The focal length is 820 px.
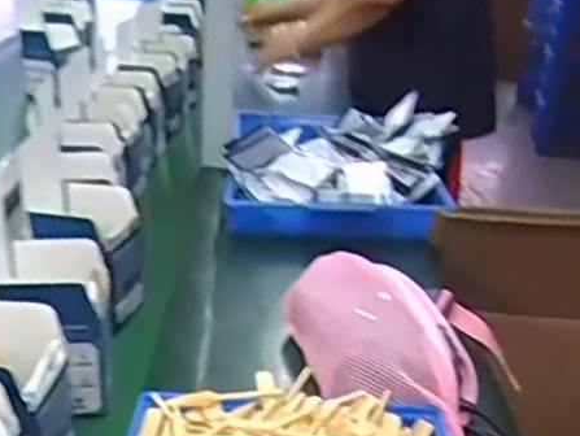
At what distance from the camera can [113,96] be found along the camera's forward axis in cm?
117.4

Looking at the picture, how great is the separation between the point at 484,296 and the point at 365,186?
0.757ft

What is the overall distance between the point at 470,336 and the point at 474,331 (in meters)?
0.012

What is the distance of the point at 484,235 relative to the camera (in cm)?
99.4

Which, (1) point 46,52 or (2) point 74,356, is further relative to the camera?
(1) point 46,52

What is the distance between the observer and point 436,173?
1070 mm

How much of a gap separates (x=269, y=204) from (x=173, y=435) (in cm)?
47.2

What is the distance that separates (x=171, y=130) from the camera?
4.571 feet

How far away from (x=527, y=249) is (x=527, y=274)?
5.8cm

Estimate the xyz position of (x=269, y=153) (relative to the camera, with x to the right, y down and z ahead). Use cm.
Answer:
(-2.6, -8.2, 105.5)

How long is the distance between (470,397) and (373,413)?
10.0 cm

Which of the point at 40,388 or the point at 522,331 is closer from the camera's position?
the point at 40,388

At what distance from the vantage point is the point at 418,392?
62.5 cm

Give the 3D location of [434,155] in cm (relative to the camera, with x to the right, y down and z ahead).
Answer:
(19.7, -8.6, 112.6)

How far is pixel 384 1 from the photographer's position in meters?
1.499

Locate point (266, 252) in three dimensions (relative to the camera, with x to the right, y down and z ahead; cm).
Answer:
(-2.8, 4.2, 100.0)

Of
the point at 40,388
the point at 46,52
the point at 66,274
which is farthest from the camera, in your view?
the point at 46,52

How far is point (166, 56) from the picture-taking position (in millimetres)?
1452

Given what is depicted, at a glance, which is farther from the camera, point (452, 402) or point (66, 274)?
point (66, 274)

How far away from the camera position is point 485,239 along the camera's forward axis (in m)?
1.001

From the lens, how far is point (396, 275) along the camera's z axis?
2.491 ft

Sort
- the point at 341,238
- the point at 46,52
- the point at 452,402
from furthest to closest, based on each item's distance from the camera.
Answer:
1. the point at 46,52
2. the point at 341,238
3. the point at 452,402

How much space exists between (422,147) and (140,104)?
40.4cm
